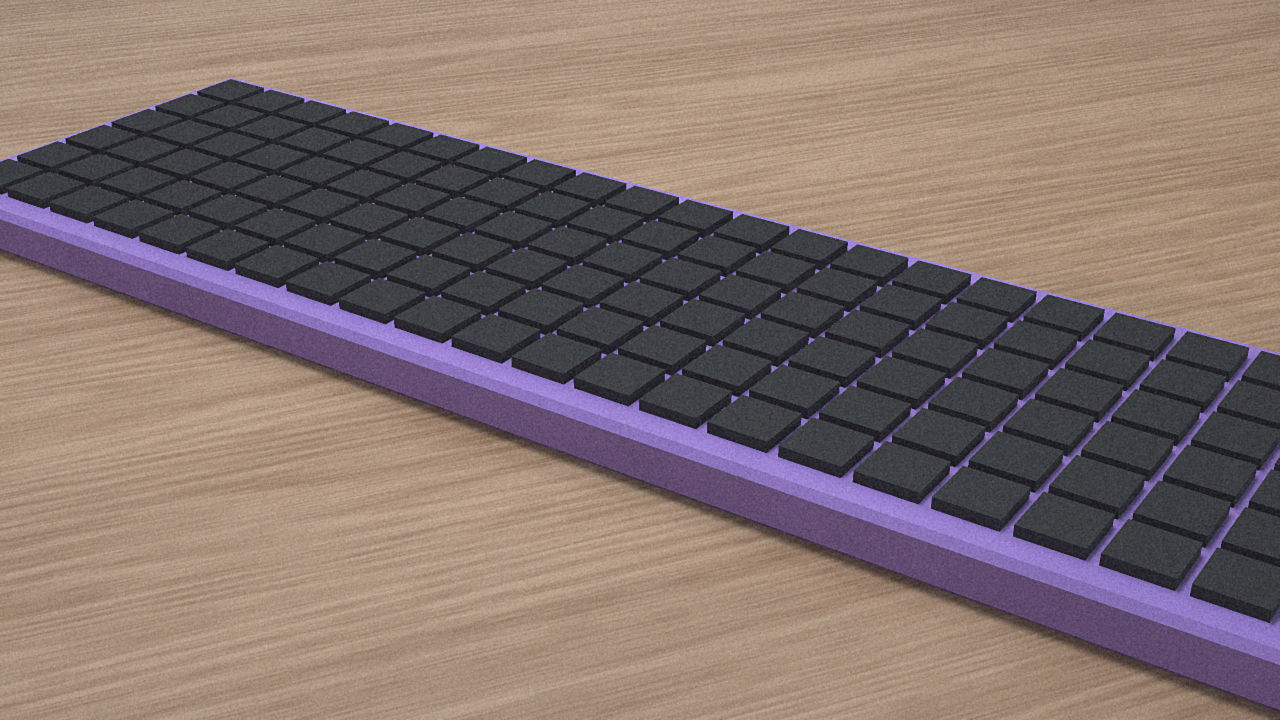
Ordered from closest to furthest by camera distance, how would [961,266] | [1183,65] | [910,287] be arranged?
[910,287] < [961,266] < [1183,65]

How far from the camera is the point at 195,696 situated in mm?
345

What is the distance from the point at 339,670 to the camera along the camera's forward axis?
0.352 meters

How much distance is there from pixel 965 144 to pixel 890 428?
0.236 meters

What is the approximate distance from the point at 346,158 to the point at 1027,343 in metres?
0.226

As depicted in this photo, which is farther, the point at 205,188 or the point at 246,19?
the point at 246,19

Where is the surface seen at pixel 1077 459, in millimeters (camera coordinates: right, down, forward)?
(98, 22, 396)

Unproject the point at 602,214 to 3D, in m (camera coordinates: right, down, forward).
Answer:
(-0.011, -0.043, 0.517)

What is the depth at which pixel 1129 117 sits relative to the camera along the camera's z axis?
25.49 inches

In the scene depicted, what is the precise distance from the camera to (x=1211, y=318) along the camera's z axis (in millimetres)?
499

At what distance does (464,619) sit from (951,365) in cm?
14.2

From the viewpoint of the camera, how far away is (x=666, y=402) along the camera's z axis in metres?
0.417

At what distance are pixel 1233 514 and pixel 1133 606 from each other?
0.044m

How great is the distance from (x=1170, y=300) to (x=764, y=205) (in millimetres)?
132

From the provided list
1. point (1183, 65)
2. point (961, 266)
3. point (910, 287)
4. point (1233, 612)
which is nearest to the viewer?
point (1233, 612)

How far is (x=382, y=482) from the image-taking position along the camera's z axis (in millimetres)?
416

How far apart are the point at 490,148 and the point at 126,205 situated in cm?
11.5

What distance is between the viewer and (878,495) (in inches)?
15.23

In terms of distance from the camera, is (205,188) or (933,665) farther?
(205,188)

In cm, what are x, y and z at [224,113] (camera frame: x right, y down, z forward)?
(-13.9, -8.2, 58.9)

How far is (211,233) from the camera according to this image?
0.504 metres

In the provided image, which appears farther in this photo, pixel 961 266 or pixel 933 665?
pixel 961 266

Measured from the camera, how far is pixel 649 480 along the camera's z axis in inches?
16.26
